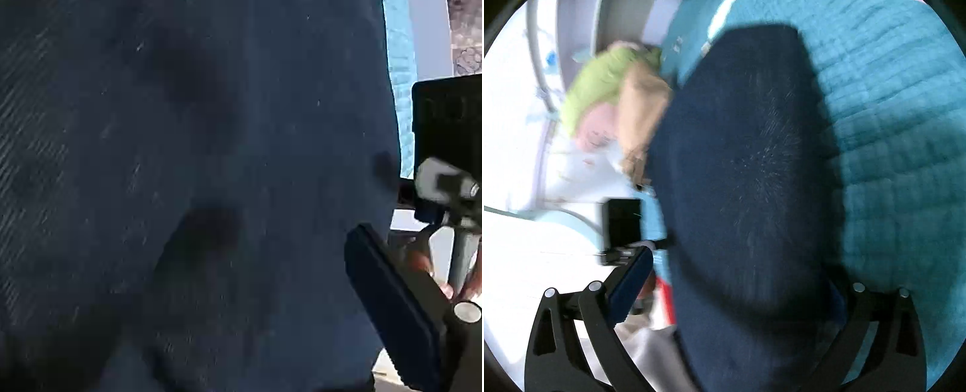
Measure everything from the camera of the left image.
<question>Would you say point 436,174 sits under 20 inches away from the camera? Reply YES or NO.</question>
<answer>YES</answer>
<question>Need the closer of point 382,250 and point 428,140 to the camera.</question>
<answer>point 382,250</answer>
<question>How far is point 466,17 away from point 428,140 (inches)? Round it.</question>
<answer>21 inches</answer>
<question>Along the viewing direction, how far away is point 398,339 (inches)? Round it.</question>
<answer>3 inches</answer>
<question>Length of the straight line joining point 436,174 and point 398,339 (inches)? Round it.</question>
<answer>5 inches</answer>
<question>How far apart, point to point, are point 413,39 and point 382,250 (inches)? Round it.</question>
<answer>27 inches</answer>
